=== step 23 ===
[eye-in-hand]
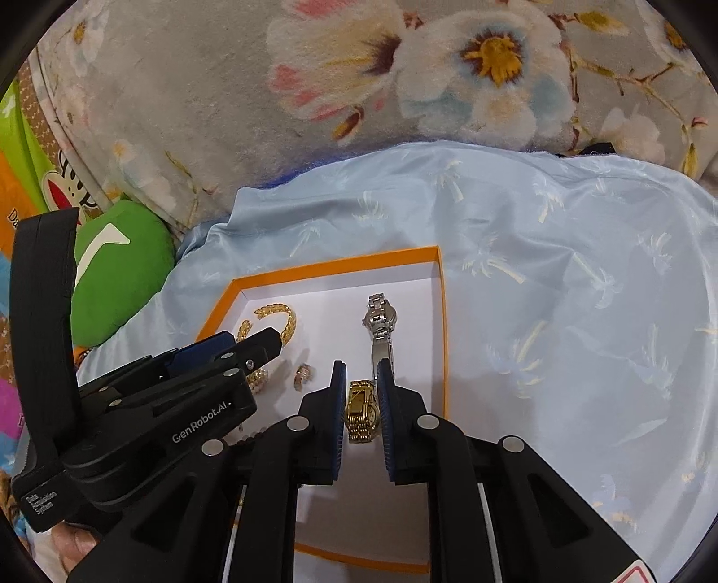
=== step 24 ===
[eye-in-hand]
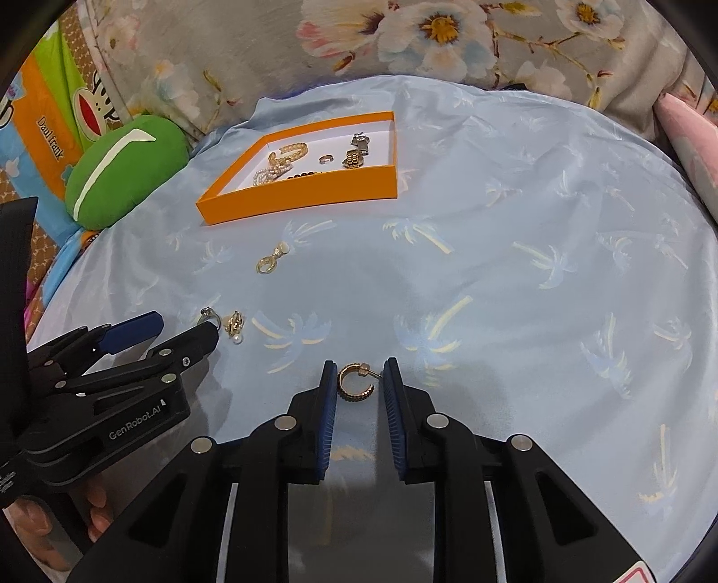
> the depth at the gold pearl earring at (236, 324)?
16.3 centimeters, roughly.
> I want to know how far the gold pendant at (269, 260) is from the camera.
The gold pendant at (269, 260) sits about 20.0 centimeters away.
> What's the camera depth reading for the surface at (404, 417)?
Around 8.3 centimeters.
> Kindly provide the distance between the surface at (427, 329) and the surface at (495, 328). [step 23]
My estimate is 4.7 centimeters.
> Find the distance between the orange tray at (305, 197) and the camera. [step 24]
About 23.4 centimeters.
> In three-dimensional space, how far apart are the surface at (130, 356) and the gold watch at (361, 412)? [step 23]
My estimate is 35.6 centimeters.
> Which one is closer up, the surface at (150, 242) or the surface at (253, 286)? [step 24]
The surface at (253, 286).
